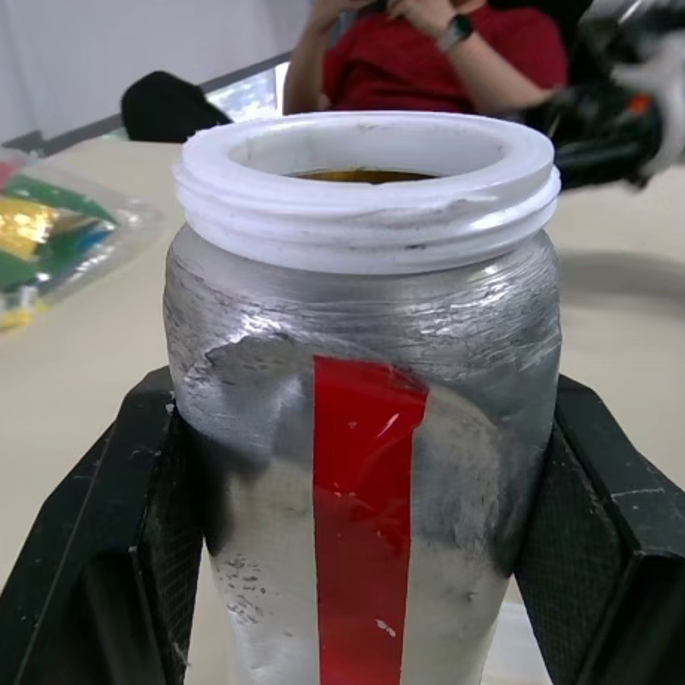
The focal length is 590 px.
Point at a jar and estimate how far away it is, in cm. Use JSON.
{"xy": [363, 333], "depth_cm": 5.8}
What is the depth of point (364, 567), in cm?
6.9
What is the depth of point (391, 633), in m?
0.075
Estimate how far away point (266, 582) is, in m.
0.077
